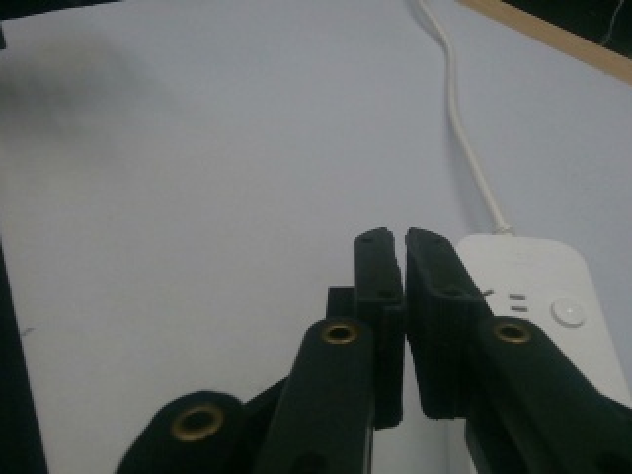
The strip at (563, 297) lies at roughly 7.5 in from the camera.
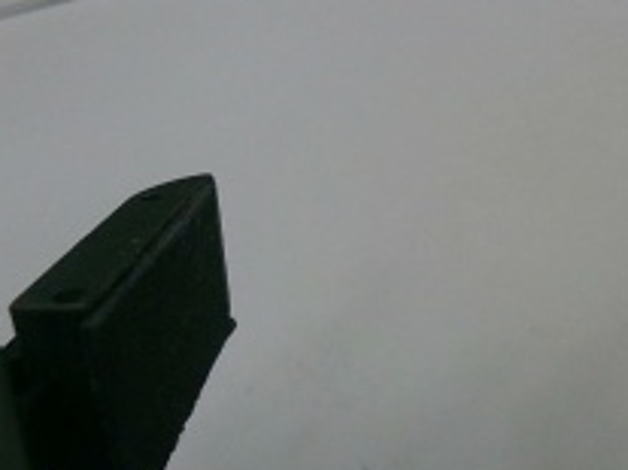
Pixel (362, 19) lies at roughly 12.6 in from the camera.
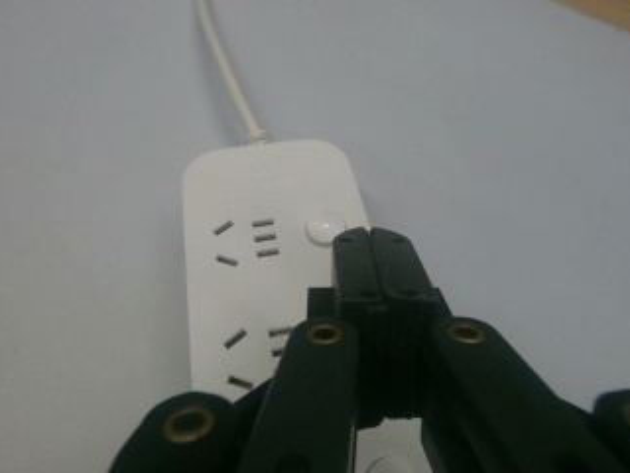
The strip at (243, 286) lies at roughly 5.5 in from the camera.
